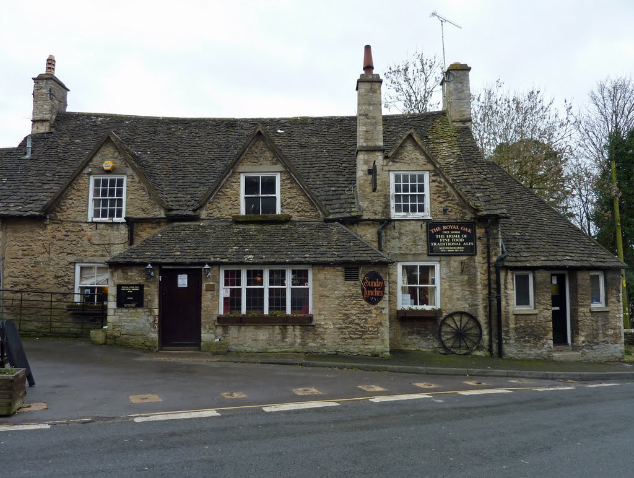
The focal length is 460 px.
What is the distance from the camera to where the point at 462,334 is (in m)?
15.0

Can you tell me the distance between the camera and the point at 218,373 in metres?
11.3

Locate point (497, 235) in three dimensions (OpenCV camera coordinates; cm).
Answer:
(600, -11, 1535)

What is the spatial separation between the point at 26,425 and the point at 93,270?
10.0 m

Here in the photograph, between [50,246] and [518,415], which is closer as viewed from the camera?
[518,415]

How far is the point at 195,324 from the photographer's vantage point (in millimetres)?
14344

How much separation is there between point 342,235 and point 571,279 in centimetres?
812

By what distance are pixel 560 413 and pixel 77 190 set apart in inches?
625

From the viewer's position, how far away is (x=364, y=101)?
1642 cm

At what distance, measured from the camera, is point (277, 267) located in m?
14.4

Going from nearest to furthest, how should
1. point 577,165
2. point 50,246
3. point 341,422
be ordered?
point 341,422
point 50,246
point 577,165

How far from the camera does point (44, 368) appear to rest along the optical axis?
1109 cm

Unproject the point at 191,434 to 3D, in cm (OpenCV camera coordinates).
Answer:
(-180, 280, 663)

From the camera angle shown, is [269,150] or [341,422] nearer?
[341,422]

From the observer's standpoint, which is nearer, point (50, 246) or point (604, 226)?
point (50, 246)

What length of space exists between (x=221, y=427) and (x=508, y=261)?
37.1 ft

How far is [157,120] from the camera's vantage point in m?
21.2

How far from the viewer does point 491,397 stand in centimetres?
948

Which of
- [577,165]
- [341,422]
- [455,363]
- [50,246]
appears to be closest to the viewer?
[341,422]

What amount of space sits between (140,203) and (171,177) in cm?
186

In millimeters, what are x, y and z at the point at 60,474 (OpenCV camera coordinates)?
(-2879, 2643, 5180)

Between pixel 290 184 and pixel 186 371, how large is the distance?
24.5ft

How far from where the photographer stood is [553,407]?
8.70 m
